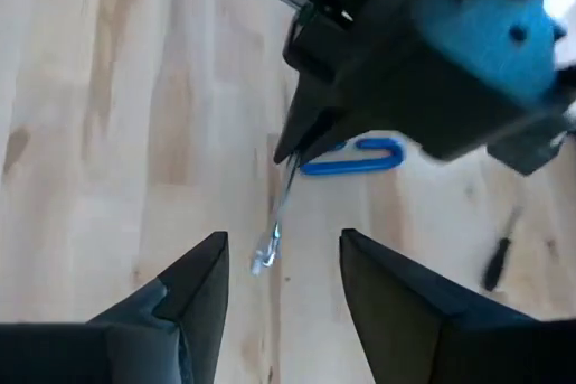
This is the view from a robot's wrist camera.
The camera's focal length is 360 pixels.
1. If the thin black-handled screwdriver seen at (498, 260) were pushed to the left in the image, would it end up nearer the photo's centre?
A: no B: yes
B
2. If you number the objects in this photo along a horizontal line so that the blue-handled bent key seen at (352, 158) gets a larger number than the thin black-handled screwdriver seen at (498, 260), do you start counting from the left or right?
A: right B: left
A
